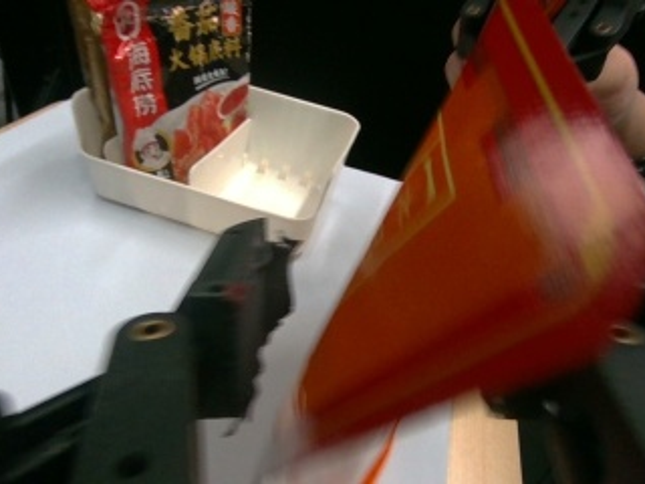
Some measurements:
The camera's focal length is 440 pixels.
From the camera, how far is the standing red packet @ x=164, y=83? ~36.1 centimeters.
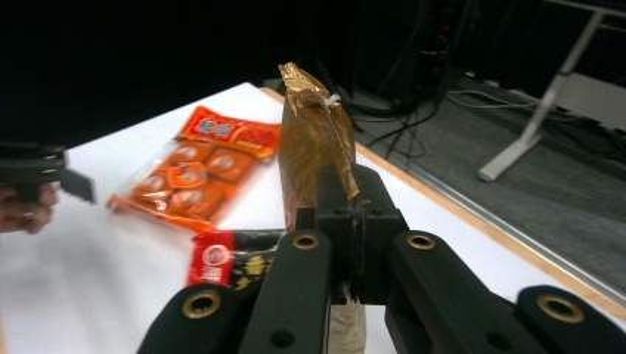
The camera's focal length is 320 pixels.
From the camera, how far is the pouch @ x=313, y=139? ~11.6 centimeters.
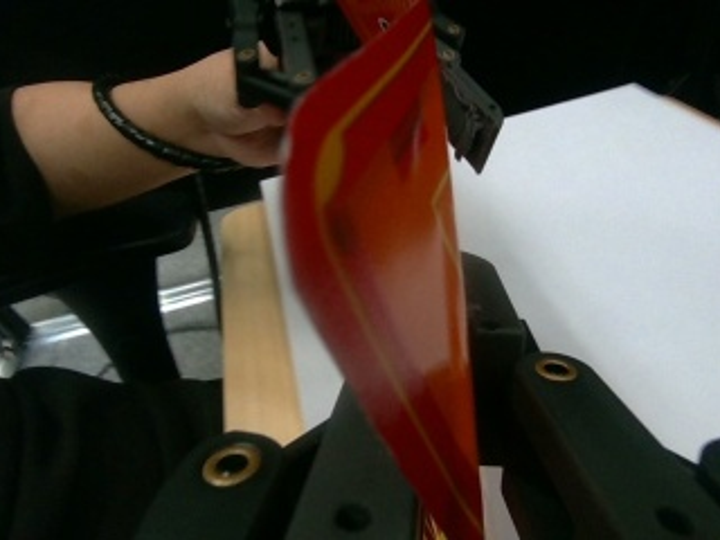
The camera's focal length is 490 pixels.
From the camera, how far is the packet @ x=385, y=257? ~5.1 centimeters.
